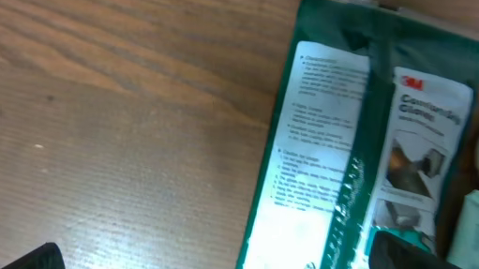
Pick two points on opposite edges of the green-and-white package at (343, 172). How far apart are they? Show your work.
Physical span ≈ 12.5 cm
Edge pixels: (264, 153), (441, 196)
Span in pixels = √((441 - 264)² + (196 - 153)²) = 182 px
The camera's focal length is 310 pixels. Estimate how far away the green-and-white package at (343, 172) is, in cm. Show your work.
Depth = focal length × physical span / span in pixels = 310 × 12.5 / 182 = 21.3 cm
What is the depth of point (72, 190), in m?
0.217
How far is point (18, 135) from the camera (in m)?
0.218
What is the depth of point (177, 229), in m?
0.217
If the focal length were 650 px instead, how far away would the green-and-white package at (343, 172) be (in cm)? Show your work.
Depth = focal length × physical span / span in pixels = 650 × 12.5 / 182 = 44.6 cm
